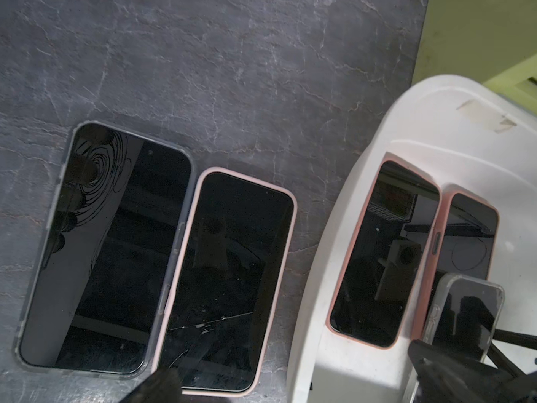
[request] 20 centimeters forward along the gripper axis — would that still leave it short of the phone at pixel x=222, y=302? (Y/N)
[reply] N
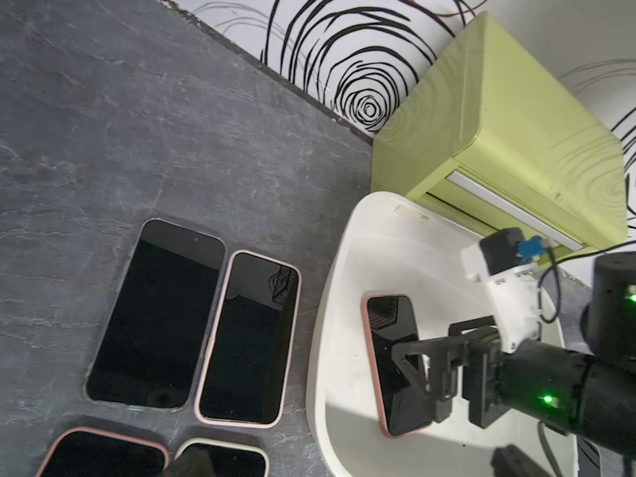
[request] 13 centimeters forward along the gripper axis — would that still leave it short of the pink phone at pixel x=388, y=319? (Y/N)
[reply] Y
